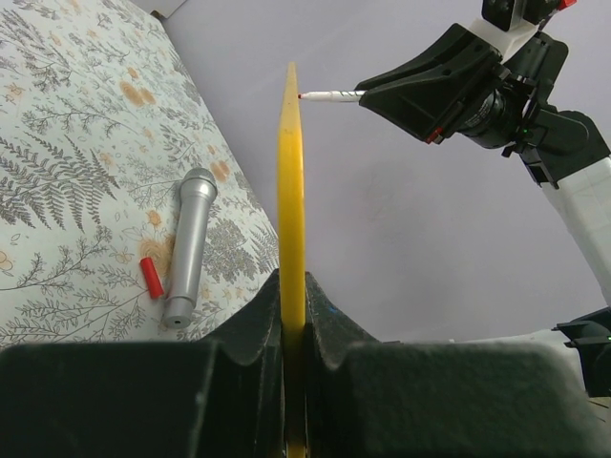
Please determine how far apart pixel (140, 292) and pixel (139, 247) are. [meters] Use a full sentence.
From pixel (140, 292) to pixel (139, 247) it is 0.052 m.
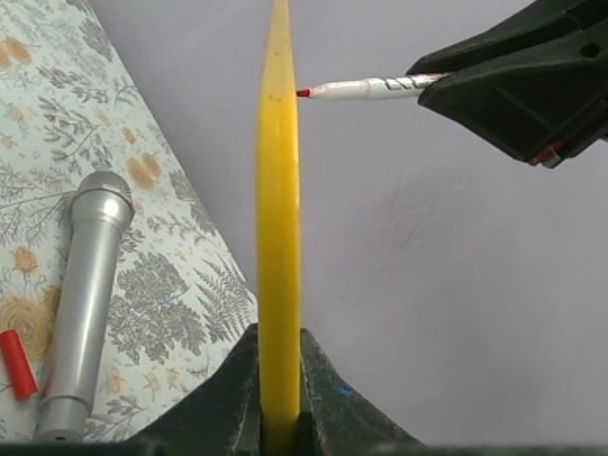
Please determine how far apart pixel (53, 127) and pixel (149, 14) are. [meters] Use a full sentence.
From pixel (53, 127) to pixel (149, 14) it is 0.312 m.
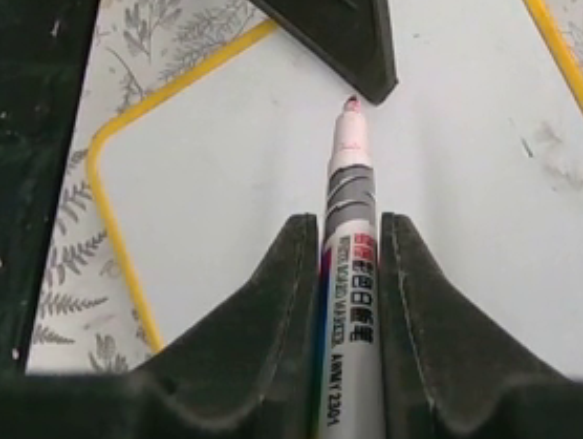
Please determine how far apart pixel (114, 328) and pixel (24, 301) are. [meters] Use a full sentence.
From pixel (114, 328) to pixel (24, 301) it is 0.053 m.
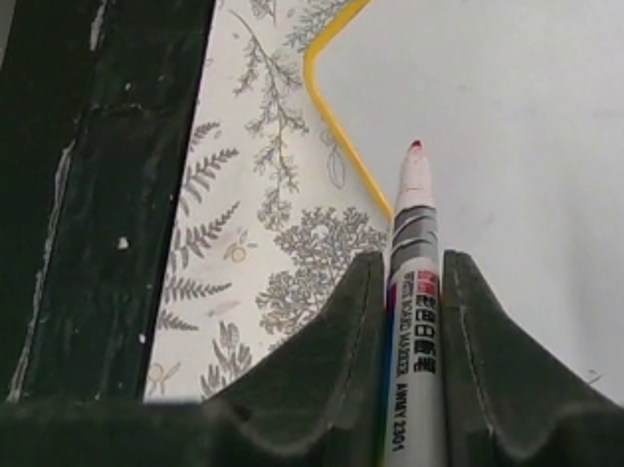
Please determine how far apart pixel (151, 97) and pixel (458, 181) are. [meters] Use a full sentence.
From pixel (151, 97) to pixel (458, 181) it is 0.215 m.
